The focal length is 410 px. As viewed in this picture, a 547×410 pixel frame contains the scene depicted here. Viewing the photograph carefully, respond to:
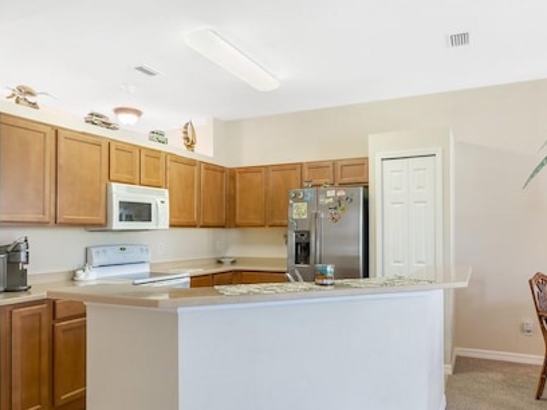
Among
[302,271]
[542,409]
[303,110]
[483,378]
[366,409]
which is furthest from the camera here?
[303,110]

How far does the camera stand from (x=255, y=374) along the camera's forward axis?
1882 mm

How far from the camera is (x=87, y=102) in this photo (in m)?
5.12

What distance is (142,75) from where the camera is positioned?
14.0 ft

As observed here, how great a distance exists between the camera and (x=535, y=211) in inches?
161

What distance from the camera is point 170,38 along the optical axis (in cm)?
347

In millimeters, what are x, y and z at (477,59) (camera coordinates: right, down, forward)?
(1906, -1343, 3713)

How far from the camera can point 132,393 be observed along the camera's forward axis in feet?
6.24

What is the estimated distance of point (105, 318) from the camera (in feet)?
6.53

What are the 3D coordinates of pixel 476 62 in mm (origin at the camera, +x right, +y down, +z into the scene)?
(1924, -1339, 3772)

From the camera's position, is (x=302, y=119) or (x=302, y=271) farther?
(x=302, y=119)

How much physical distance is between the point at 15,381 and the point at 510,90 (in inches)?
201

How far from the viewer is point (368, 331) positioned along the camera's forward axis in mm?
2078

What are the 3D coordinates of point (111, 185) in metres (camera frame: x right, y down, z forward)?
(-1.48, -0.17, 3.93)

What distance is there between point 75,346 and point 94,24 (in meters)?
2.43

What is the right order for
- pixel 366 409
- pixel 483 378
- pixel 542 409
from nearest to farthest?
pixel 366 409, pixel 542 409, pixel 483 378

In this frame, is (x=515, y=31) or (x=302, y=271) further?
(x=302, y=271)

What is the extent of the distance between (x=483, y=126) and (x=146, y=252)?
3.96 m

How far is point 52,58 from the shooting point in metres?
3.84

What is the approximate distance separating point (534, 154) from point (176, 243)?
4.23m

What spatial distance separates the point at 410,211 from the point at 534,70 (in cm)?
184

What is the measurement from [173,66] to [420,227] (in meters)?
2.88

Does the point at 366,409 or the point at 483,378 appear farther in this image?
the point at 483,378
